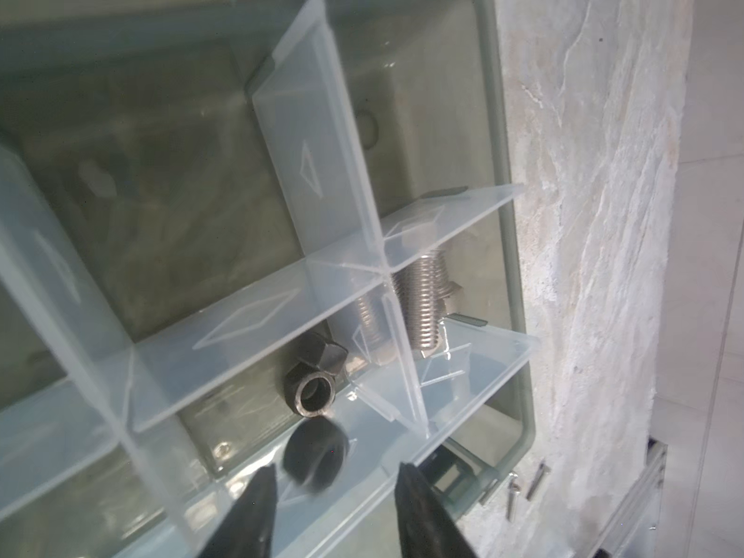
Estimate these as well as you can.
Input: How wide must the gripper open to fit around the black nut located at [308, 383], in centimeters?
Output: 2.4 centimeters
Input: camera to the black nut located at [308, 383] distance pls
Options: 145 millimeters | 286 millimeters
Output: 145 millimeters
